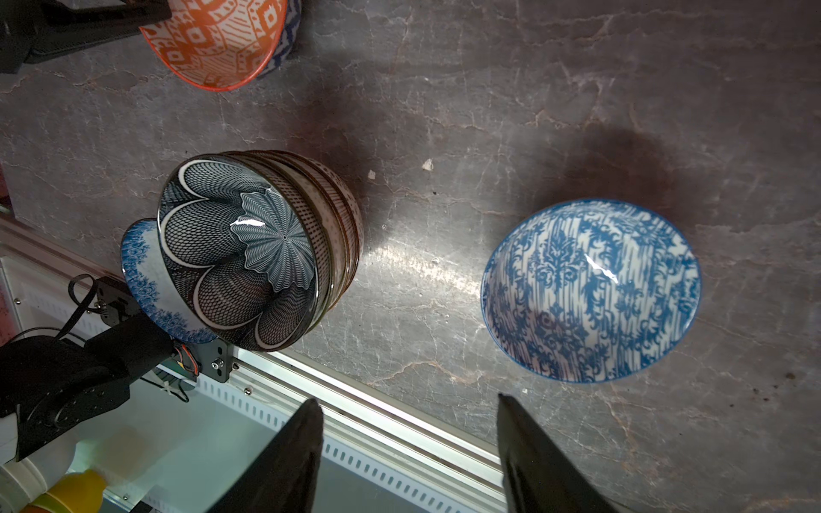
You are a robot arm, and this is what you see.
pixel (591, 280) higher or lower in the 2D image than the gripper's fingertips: Higher
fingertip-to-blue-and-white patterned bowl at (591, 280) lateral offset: Right by 13.7 cm
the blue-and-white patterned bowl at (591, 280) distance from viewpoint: 21.5 cm
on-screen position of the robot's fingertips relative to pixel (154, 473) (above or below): Above
